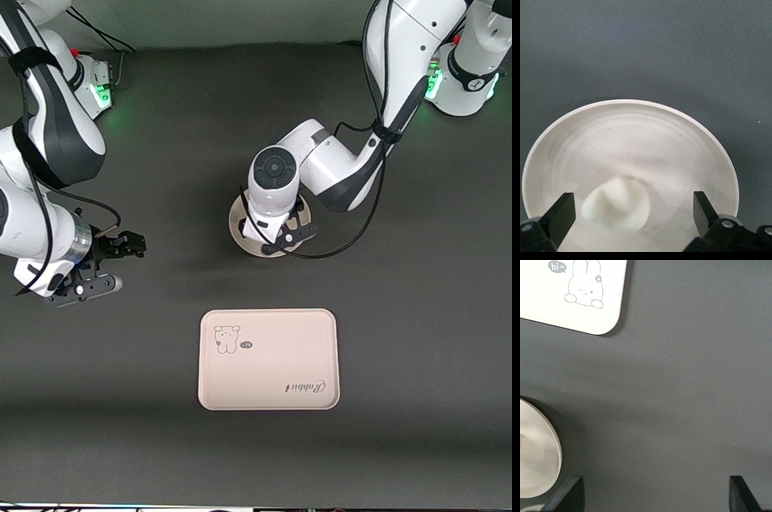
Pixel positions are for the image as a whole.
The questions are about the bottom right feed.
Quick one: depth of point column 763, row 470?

0.361 meters

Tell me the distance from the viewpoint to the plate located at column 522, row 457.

0.464 meters

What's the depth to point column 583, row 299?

0.368 meters

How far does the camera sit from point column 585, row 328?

0.377 meters

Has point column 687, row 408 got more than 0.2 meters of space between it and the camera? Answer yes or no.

Yes

